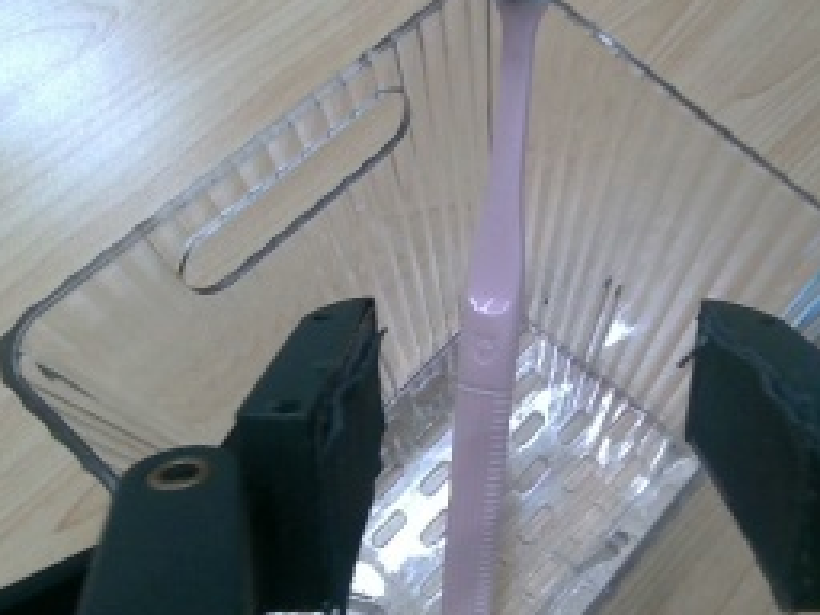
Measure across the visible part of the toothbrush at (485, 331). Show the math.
Real size ≈ 1.1 cm
Opposite edges: (463, 329), (518, 334)
Apparent size = sqrt((518 - 463)^2 + (334 - 329)^2) = 55 px
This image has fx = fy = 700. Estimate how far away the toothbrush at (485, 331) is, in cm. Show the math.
Distance from the camera = focal length * real size / apparent size = 700 * 1.1 / 55 = 14.0 cm
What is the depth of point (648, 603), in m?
0.20
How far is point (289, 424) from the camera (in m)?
0.08
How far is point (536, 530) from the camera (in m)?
0.20
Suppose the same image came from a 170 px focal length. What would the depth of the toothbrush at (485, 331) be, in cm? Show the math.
Distance from the camera = focal length * real size / apparent size = 170 * 1.1 / 55 = 3.4 cm
